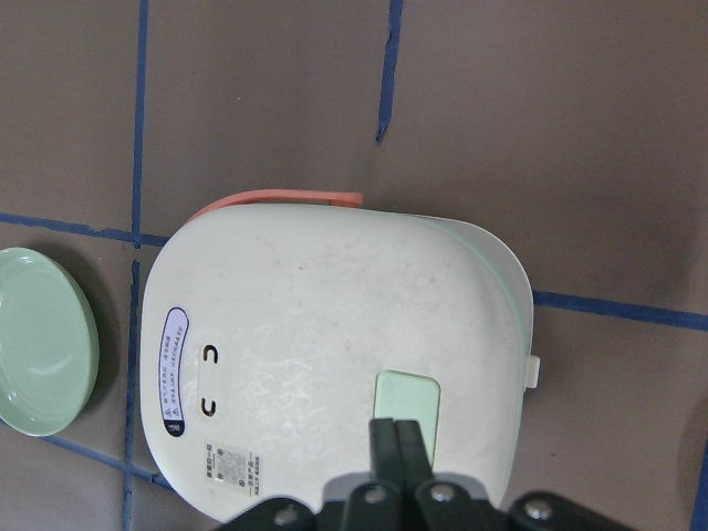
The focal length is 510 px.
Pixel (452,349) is 18.4 cm above the table.
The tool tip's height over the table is 22.9 cm.
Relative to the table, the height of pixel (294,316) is 18.8 cm.
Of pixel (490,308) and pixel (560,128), pixel (490,308) is higher.
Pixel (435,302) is 18.4 cm above the table.
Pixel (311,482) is 18.9 cm above the table.
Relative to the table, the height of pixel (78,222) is 0.0 cm.
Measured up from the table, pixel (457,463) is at 18.4 cm.
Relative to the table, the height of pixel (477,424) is 18.2 cm.
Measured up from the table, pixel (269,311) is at 18.9 cm.
